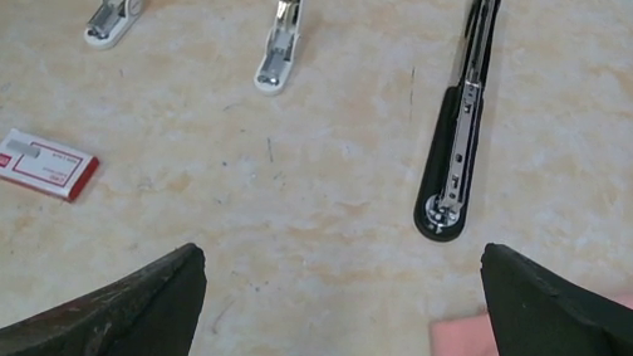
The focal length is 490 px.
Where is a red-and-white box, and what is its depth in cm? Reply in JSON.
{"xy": [42, 165], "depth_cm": 36.5}
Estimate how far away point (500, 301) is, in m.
0.132
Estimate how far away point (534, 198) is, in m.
0.427
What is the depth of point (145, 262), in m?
0.354
